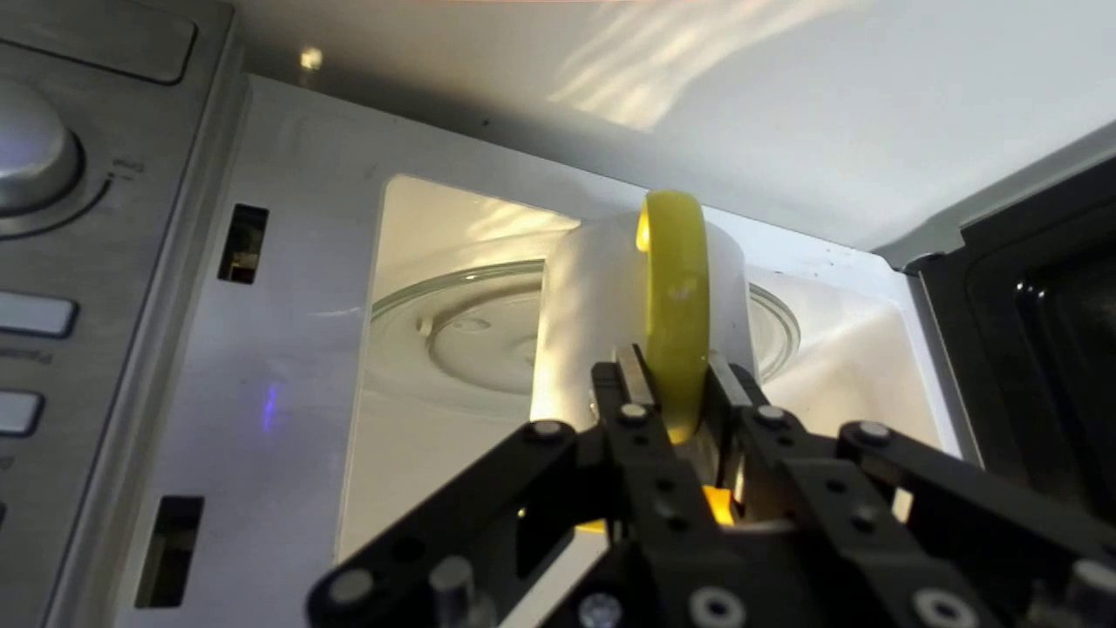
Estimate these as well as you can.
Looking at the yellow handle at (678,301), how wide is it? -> 1.7 cm
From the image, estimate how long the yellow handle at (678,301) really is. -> 7.3 cm
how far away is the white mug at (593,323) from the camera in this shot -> 18.2 cm
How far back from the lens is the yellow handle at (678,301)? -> 15.8 cm
